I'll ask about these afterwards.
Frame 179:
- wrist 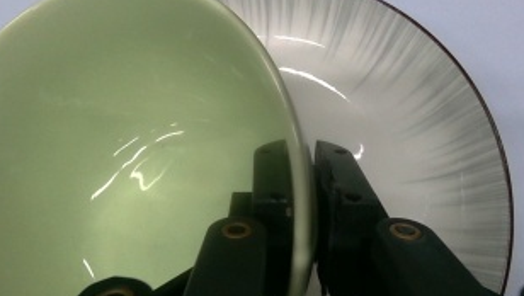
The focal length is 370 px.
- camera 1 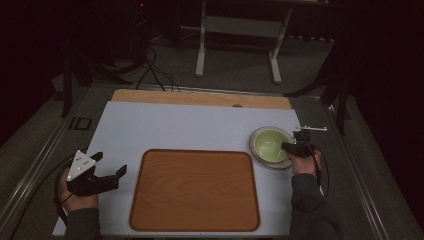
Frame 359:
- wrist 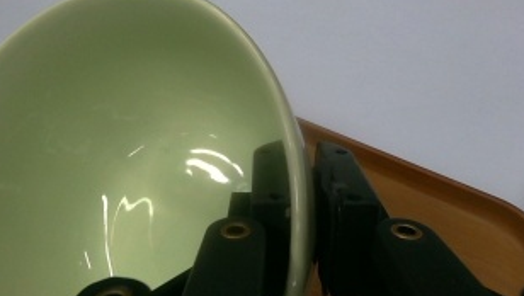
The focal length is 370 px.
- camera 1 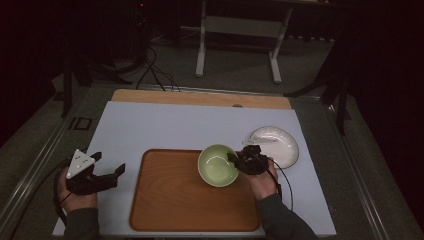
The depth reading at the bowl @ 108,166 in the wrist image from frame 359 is 17.7cm.
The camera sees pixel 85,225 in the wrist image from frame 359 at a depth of 17.4cm.
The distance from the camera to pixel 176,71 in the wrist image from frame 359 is 15.8cm.
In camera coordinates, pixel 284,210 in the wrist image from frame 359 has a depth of 7.8cm.
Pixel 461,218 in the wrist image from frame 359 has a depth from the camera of 18.2cm.
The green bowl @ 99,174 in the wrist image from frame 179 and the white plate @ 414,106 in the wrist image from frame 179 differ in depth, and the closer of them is the white plate.
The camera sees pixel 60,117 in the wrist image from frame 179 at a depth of 16.6cm.
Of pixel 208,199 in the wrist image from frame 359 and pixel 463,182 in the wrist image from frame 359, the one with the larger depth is pixel 463,182 in the wrist image from frame 359.
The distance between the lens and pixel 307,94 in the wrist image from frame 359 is 24.8cm.
